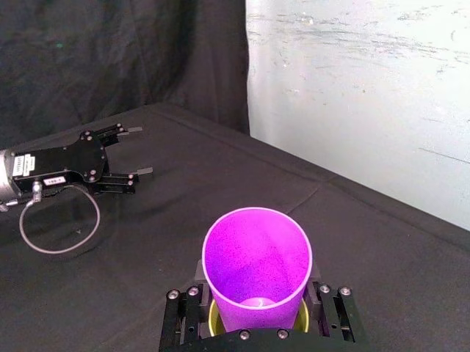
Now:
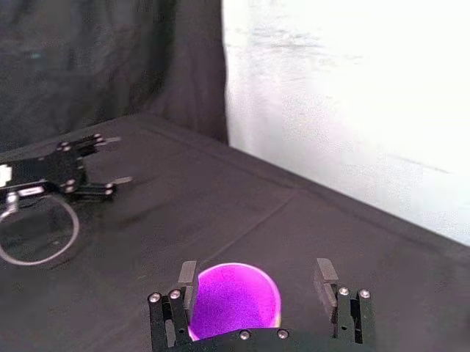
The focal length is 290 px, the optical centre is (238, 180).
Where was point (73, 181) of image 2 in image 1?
[95, 171]
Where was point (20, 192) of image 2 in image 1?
[43, 181]
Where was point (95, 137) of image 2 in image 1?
[117, 127]
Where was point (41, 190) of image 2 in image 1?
[64, 179]
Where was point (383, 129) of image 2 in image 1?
[414, 120]
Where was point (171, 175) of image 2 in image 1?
[191, 166]
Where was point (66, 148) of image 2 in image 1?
[89, 137]
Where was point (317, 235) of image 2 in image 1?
[343, 232]
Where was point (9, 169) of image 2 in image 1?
[33, 158]
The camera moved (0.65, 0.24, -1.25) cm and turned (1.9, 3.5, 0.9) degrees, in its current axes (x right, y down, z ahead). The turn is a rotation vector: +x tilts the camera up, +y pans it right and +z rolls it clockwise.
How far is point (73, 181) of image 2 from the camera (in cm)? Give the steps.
Same point in image 1: (95, 171)
Lens distortion: small
Without the rotation = (95, 171) rotated by (-1.9, -3.5, -0.9) degrees = (72, 183)
Disparity in y = 183 - 181 = 2 px, too small to triangulate
Estimated depth: about 33.7 cm
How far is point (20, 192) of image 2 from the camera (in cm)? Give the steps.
Same point in image 1: (43, 181)
Lens distortion: small
Without the rotation = (43, 181) rotated by (-1.9, -3.5, -0.9) degrees = (16, 194)
Disparity in x = 16 - 20 = -4 px, too small to triangulate
Estimated depth: about 32.7 cm
